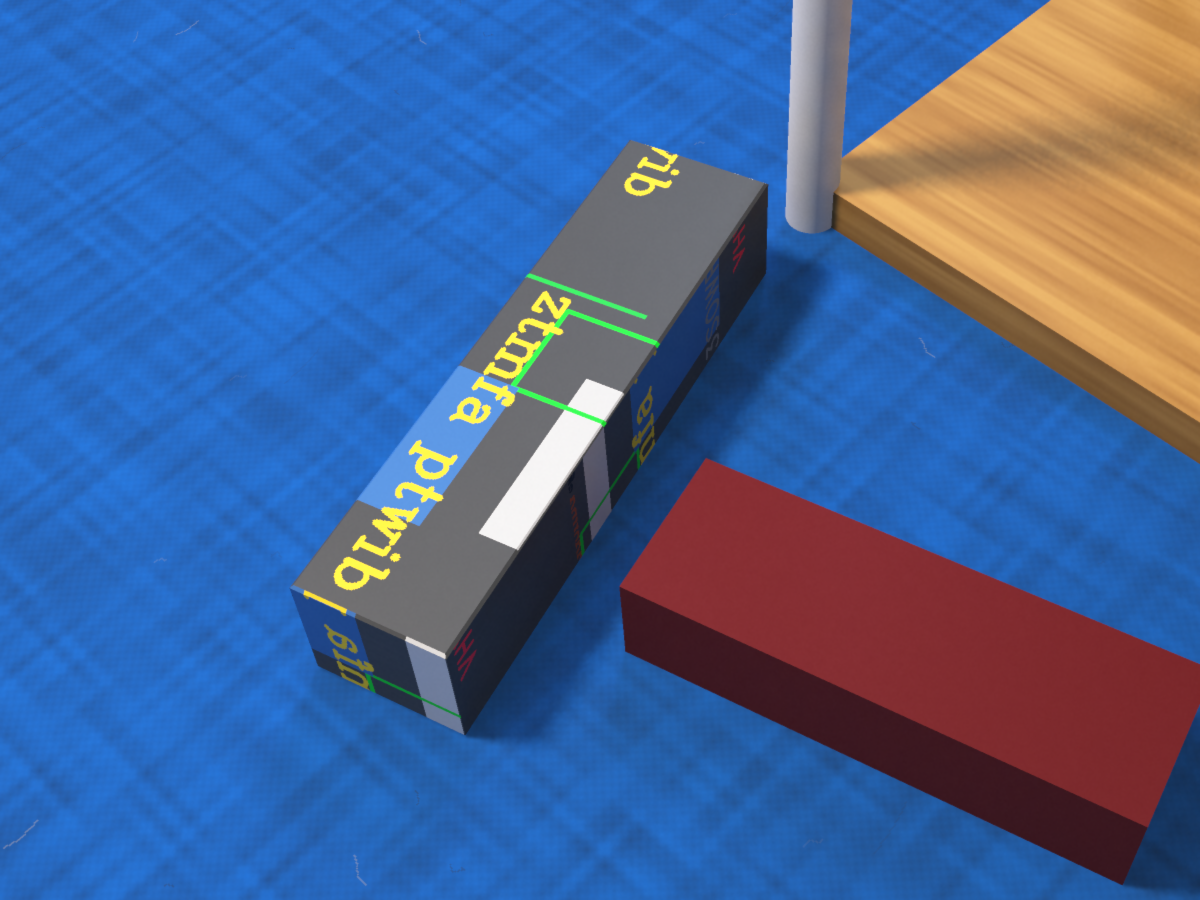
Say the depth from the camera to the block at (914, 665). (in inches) 15.8 inches.
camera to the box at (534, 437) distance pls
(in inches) 17.3 inches.
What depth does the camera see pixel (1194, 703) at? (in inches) 15.4 inches.
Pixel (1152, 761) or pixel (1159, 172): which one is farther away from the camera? Pixel (1159, 172).
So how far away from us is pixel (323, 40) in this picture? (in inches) 23.8 inches.
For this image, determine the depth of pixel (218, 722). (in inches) 17.2 inches.
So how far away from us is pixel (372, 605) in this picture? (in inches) 16.2 inches.
